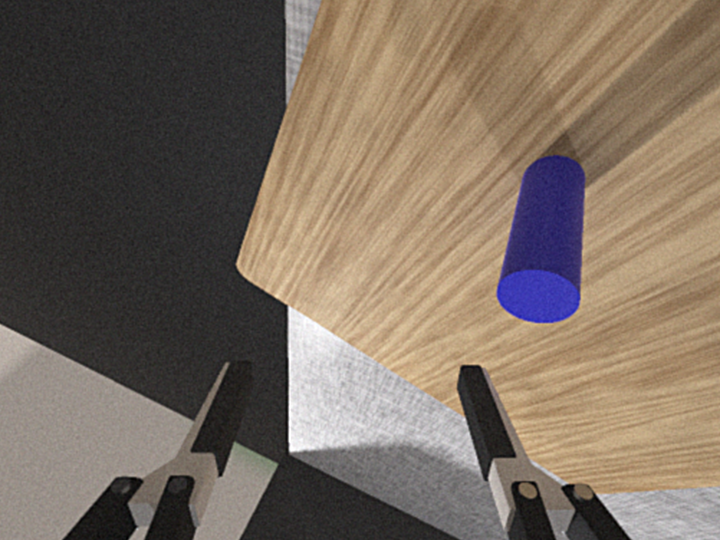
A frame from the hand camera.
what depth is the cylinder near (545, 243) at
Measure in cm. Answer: 15.5 centimetres
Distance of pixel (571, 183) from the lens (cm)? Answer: 18.4 centimetres
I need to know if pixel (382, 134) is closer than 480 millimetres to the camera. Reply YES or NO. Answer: YES
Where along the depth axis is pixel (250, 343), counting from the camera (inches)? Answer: 92.4 inches
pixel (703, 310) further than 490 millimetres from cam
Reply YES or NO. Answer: NO
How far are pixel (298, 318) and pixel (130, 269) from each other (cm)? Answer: 224.0 centimetres
